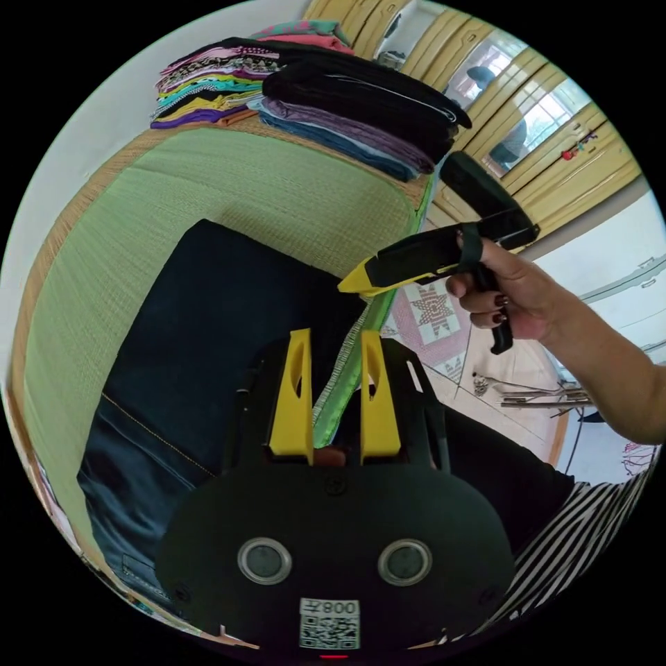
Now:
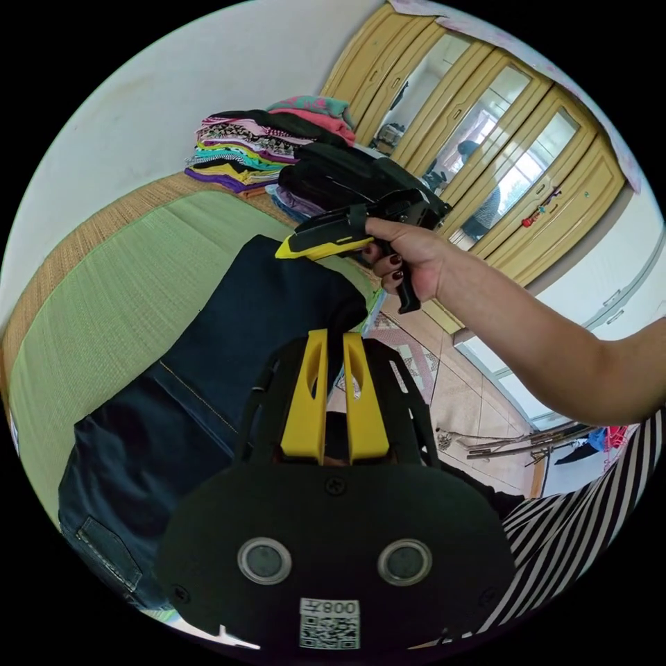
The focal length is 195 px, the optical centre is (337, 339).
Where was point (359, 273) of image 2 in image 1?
[392, 186]
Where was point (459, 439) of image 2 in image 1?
[495, 385]
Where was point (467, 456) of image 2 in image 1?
[502, 403]
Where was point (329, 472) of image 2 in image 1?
on the gripper
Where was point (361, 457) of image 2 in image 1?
on the gripper
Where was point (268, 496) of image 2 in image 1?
on the gripper
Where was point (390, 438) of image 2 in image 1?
on the gripper
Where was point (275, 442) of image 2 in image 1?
on the gripper
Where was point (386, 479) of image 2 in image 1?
on the gripper
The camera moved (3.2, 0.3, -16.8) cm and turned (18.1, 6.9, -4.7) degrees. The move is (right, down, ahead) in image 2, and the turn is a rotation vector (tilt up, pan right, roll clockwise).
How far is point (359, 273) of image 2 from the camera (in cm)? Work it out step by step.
In image 1: (392, 186)
Lens distortion: too large to triangulate
Depth by eye ≈ 68.3 cm
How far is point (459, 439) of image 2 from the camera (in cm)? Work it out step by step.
In image 1: (495, 385)
Lens distortion: too large to triangulate
Depth by eye ≈ 150.1 cm
